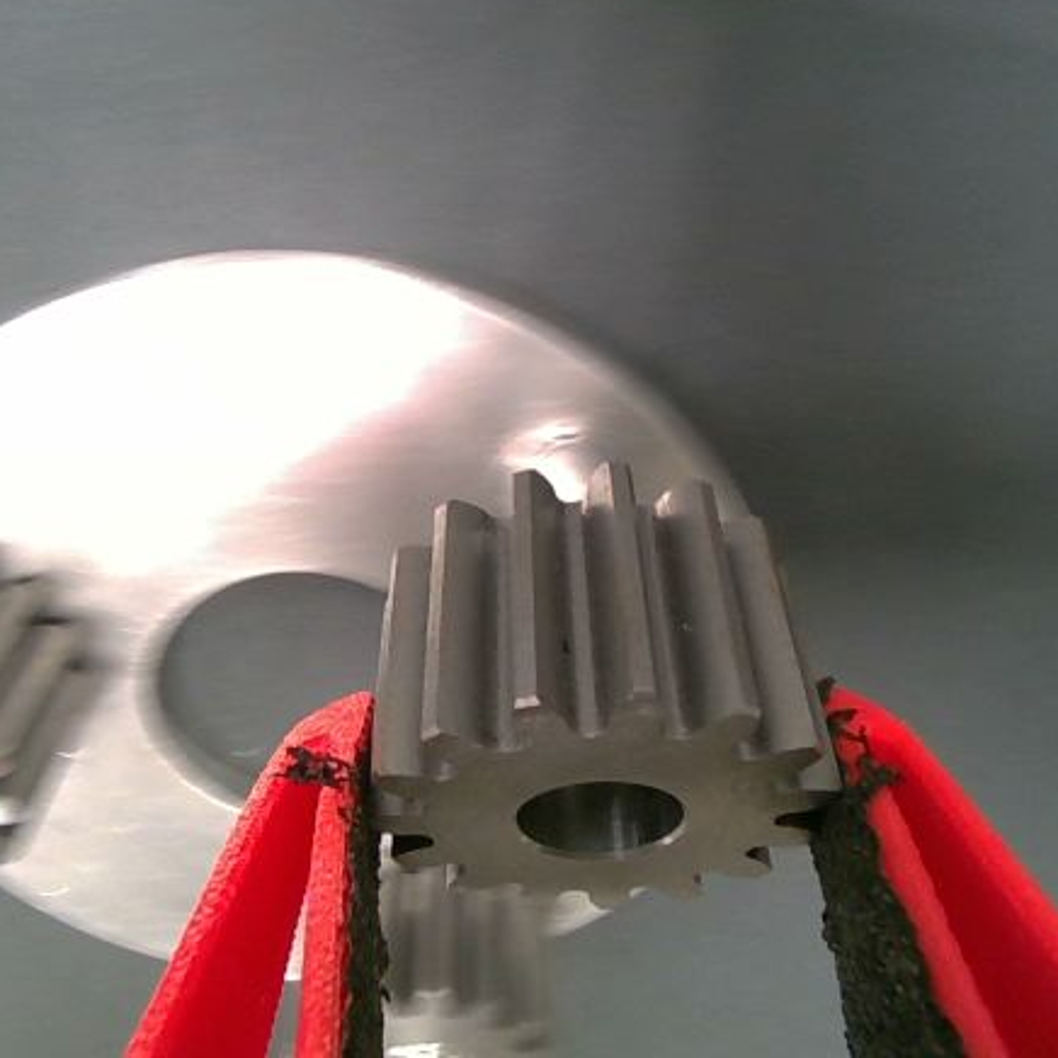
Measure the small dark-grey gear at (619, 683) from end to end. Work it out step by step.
Actual size ≈ 3.7 cm
Endpoints: (377, 711), (802, 663)
Apparent size = √((802 - 377)² + (711 - 663)²) = 428 px
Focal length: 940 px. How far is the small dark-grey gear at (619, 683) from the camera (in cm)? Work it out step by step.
Depth = focal length · actual size / apparent size = 940 · 3.7 / 428 = 8.1 cm
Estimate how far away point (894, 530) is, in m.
0.143
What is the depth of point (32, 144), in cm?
11.1
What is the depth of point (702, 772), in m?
0.080
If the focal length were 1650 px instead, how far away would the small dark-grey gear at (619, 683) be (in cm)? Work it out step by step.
Depth = focal length · actual size / apparent size = 1650 · 3.7 / 428 = 14.3 cm
